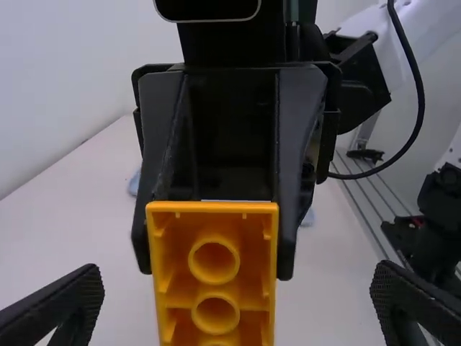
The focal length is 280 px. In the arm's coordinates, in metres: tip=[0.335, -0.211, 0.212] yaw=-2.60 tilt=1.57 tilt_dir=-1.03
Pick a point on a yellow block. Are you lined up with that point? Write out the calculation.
Yellow block: pixel (215, 207)
Where the gripper would land if lowered straight down: below the image
Gap right in the image ≈ -0.009 m
Gap up in the image ≈ -0.015 m, after correcting for the viewing angle (in raw pixels, the point is above the landing spot)
Image right, in the arm's axes = (cos(yaw), sin(yaw)) = (cos(-2.60), sin(-2.60)) = (-0.857, -0.516)
Image up, in the arm's axes = (-sin(yaw), cos(yaw)) = (0.516, -0.857)
Move = gap right × image right + gap up × image up = -0.009 × (-0.857, -0.516) + (-0.015) × (0.516, -0.857) = (0.000, 0.017) m
Target = tip + move = (0.335, -0.211) + (0.000, 0.017) = (0.335, -0.194) m
Distance to move = √(0.000² + 0.017²) = 0.017 m
Lined up (within 0.02 m)? 0.017 < 0.02, so yes
